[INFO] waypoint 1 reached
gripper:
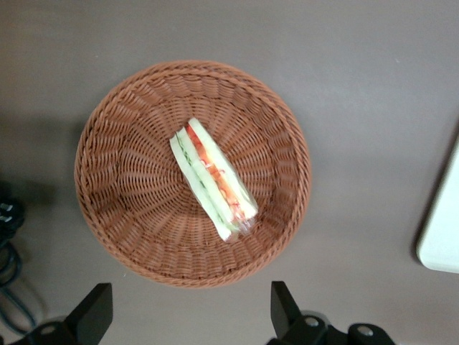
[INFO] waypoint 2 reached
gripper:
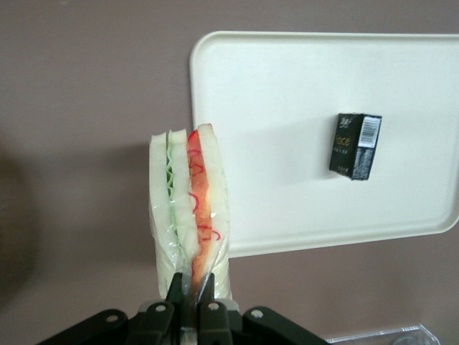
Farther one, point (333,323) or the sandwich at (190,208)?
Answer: point (333,323)
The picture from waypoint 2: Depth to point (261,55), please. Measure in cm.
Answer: 32 cm
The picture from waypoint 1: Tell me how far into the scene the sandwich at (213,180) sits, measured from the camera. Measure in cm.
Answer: 31 cm
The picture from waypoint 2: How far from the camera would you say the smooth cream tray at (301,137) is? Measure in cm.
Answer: 35 cm
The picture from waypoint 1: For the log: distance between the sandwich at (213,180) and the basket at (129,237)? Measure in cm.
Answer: 17 cm
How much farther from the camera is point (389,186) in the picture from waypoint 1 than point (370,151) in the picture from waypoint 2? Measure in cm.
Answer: 12 cm
